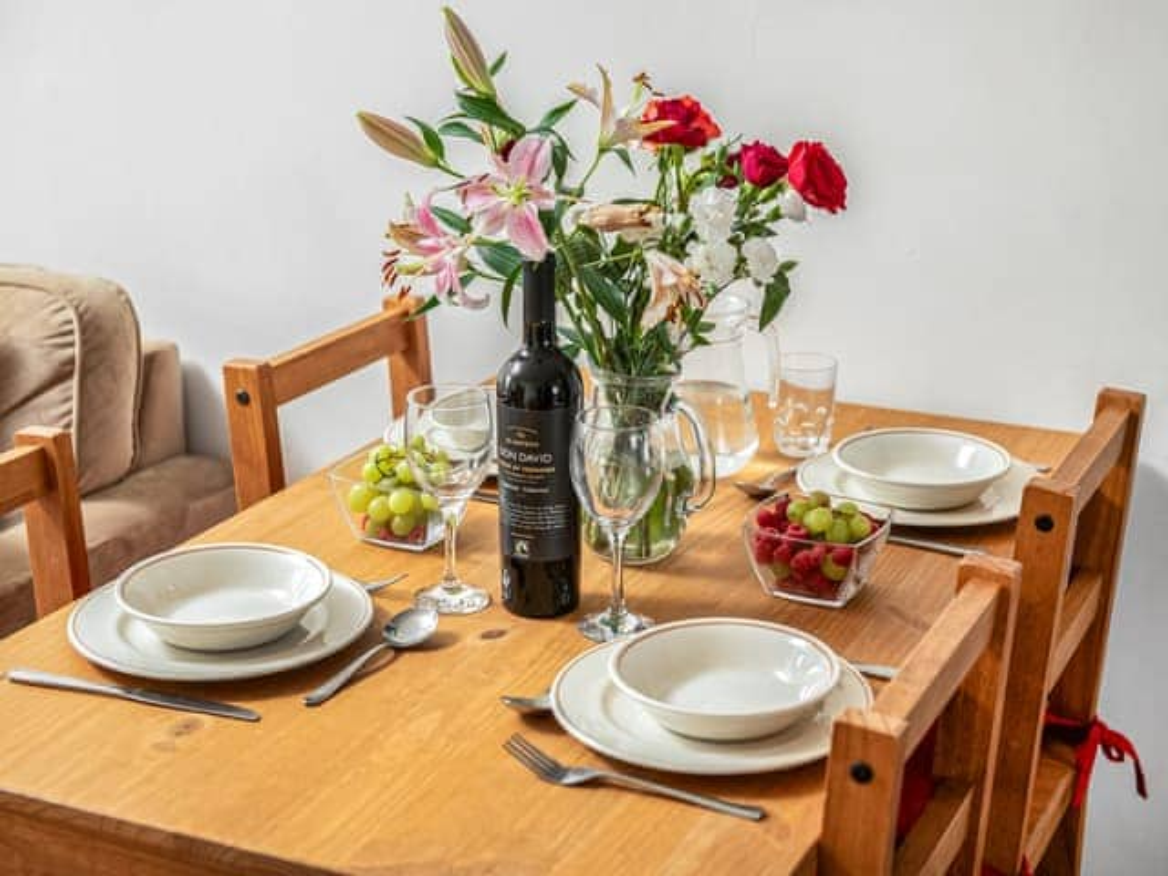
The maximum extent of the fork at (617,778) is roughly 0.20 metres.
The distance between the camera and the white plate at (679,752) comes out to 1.74 metres.
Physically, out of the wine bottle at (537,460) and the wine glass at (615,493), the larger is the wine bottle.
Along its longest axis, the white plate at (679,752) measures 0.24 metres.
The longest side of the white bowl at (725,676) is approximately 0.18 metres.
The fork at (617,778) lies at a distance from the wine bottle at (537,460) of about 0.32 metres.
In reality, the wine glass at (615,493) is 0.06 metres wide.
